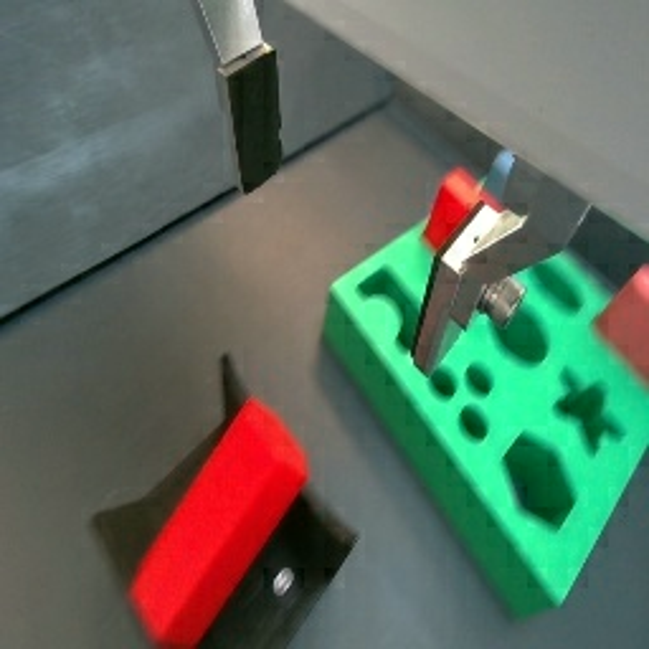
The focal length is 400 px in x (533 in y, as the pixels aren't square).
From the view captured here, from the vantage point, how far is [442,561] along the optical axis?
0.962ft

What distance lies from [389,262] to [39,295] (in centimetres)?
30.3

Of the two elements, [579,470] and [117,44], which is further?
[117,44]

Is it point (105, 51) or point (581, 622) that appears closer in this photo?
point (581, 622)

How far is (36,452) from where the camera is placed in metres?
0.284

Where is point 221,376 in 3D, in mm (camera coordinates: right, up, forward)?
(-64, -26, 267)

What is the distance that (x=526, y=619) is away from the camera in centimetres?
28.3

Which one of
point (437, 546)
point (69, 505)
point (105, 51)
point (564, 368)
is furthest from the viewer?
point (105, 51)

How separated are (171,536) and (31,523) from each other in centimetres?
12.2

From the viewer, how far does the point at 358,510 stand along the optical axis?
11.87 inches

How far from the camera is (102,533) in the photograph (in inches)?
9.19

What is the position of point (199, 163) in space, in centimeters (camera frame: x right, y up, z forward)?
(-12.3, 12.6, 41.1)

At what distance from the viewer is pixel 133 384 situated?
0.320m

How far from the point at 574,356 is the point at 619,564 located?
0.417 ft

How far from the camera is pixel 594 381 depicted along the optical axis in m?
0.330

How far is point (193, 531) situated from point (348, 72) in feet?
1.567

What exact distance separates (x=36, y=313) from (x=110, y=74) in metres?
0.175

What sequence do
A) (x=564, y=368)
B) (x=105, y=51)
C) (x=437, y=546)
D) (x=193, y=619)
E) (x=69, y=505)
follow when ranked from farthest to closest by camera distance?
(x=105, y=51), (x=564, y=368), (x=437, y=546), (x=69, y=505), (x=193, y=619)

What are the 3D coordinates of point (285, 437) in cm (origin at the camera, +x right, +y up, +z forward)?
(-1.9, -5.0, 23.4)

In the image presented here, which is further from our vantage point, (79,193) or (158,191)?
(158,191)

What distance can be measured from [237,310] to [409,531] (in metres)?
0.205

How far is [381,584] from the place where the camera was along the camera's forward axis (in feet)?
0.919

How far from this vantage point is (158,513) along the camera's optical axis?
0.272 metres
